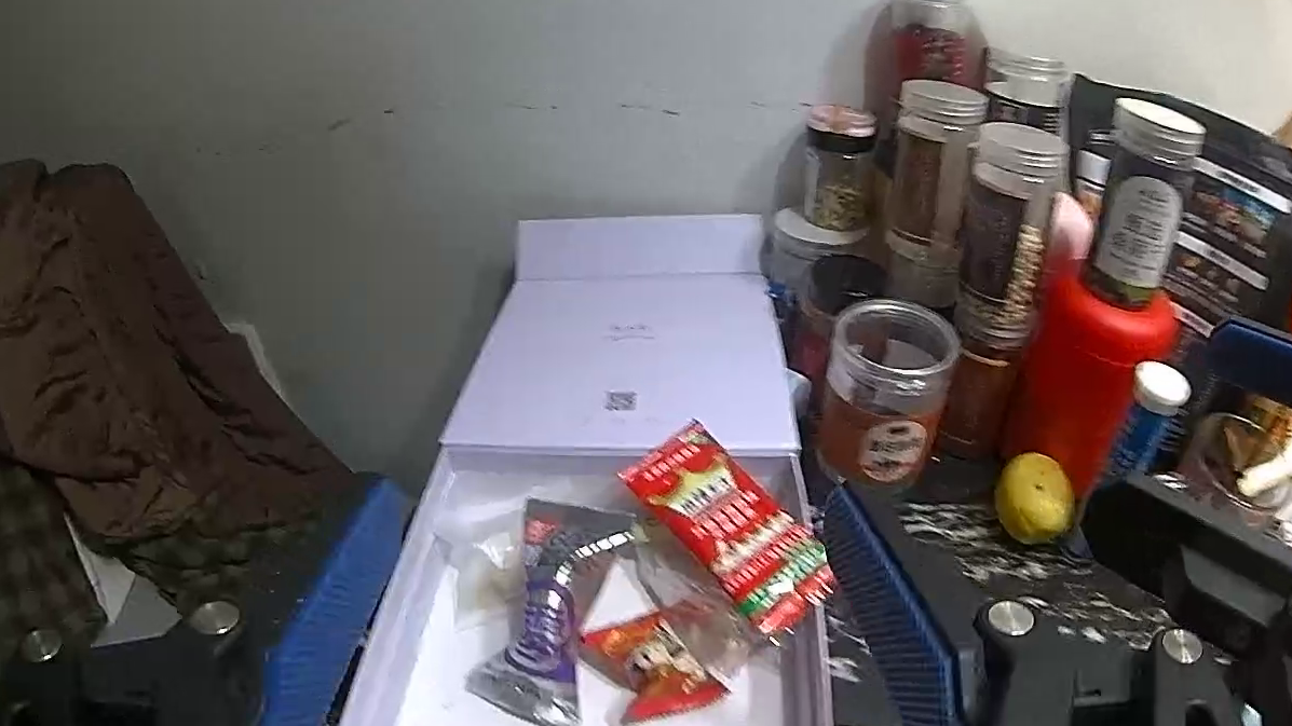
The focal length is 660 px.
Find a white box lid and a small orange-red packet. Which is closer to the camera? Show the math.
White box lid: pixel (629, 330), depth ≈ 50.5 cm
Small orange-red packet: pixel (636, 652), depth ≈ 30.2 cm
Compare the depths: 30.2 < 50.5
Answer: small orange-red packet
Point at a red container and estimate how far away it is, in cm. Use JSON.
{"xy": [1079, 370], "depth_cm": 33.7}
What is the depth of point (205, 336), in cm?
73.8
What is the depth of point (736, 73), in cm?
52.3
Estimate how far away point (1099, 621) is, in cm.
29.5
